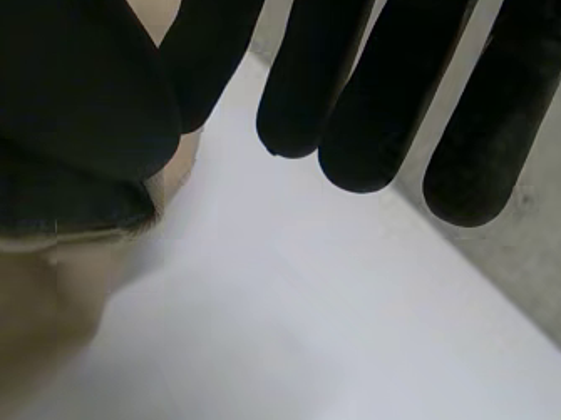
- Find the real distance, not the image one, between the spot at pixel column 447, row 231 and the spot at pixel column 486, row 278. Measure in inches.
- 2.2 inches
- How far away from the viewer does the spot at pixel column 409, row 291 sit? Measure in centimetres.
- 51.0 centimetres
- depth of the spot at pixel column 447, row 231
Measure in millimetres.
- 631 millimetres
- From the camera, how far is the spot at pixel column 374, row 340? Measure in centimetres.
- 44.7 centimetres
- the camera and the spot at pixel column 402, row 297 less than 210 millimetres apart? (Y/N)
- N
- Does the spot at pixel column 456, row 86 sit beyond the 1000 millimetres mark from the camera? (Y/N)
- N
